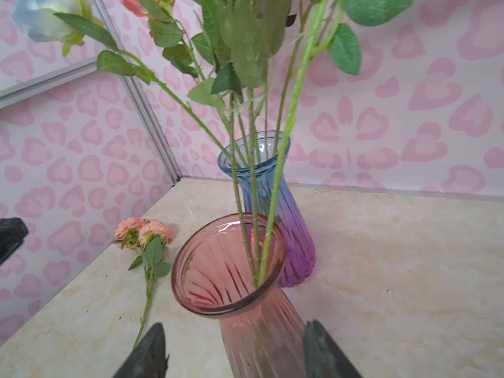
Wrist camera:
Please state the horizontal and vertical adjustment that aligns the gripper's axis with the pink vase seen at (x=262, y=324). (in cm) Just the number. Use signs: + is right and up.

[2.7, -10.4]

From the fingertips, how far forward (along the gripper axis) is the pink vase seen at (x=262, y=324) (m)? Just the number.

0.082

